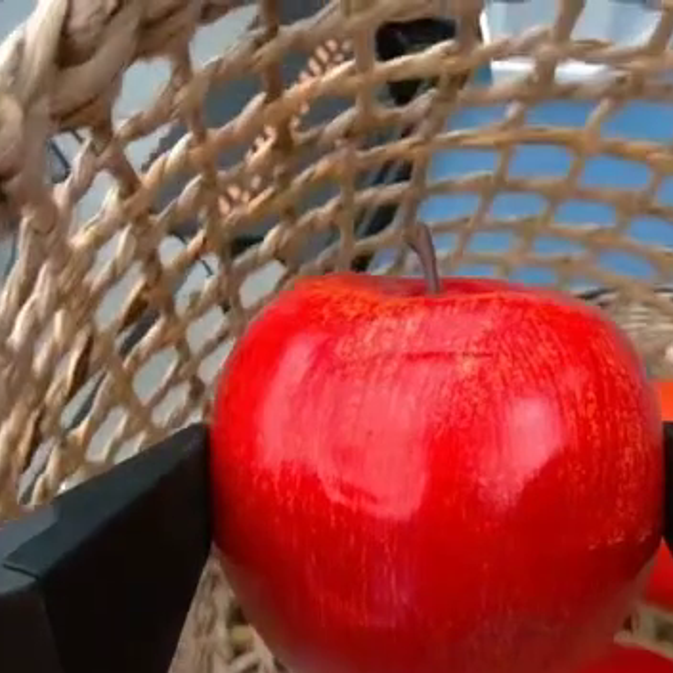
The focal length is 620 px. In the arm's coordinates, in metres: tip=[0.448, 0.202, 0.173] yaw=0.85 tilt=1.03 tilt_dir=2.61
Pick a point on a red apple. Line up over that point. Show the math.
Red apple: pixel (433, 480)
Spot straight below the gripper: (432, 457)
Offset right in the image ≈ 0.005 m
Offset up in the image ≈ -0.016 m
Image right, in the arm's axes = (cos(yaw), sin(yaw)) = (cos(0.85), sin(0.85)) = (0.660, 0.751)
Image up, in the arm's axes = (-sin(yaw), cos(yaw)) = (-0.751, 0.660)
Move = offset right × image right + offset up × image up = 0.005 × (0.660, 0.751) + (-0.016) × (-0.751, 0.660) = (0.015, -0.007) m
New position = tip + move = (0.448, 0.202) + (0.015, -0.007) = (0.463, 0.195) m
Length of the move = √(0.015² + (-0.007)²) = 0.017 m
Lined up to begin with (within 0.02 m)? 0.017 < 0.02, so yes
